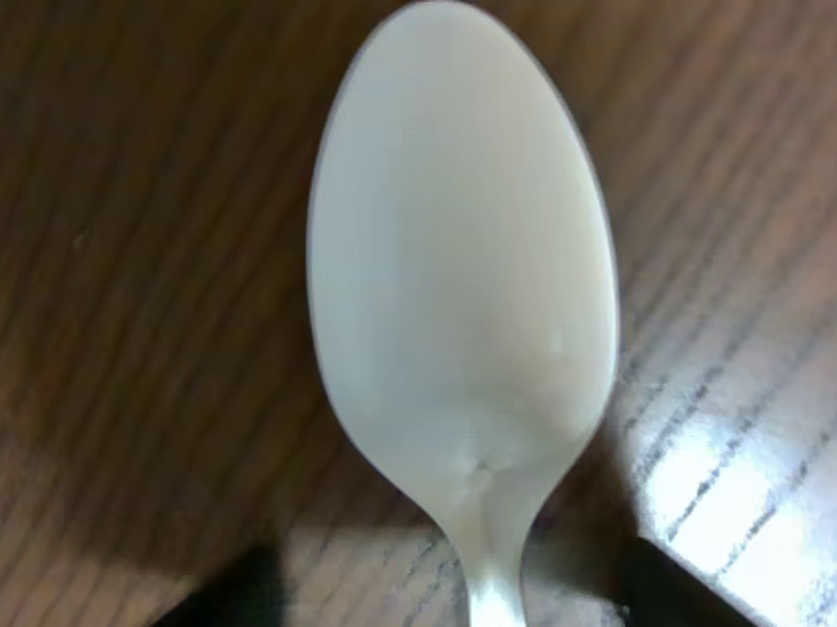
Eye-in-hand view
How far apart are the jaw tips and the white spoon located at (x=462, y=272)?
4.8 centimeters

